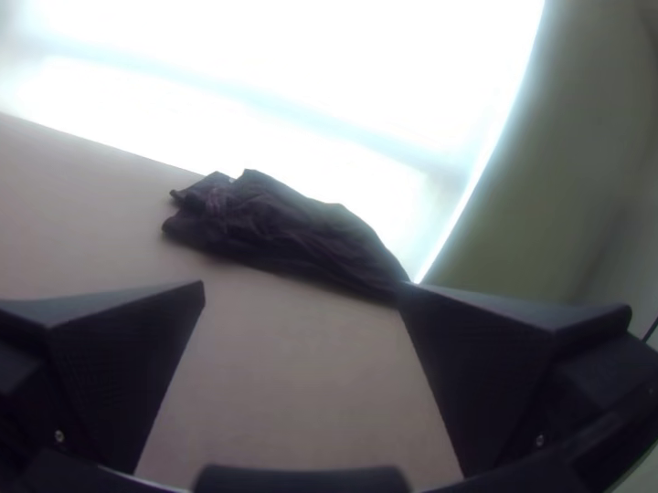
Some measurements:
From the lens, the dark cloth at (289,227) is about forty-one centimetres away.
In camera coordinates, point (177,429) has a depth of sixteen centimetres.
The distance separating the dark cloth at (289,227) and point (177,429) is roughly twenty-nine centimetres.
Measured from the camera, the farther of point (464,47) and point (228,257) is point (464,47).
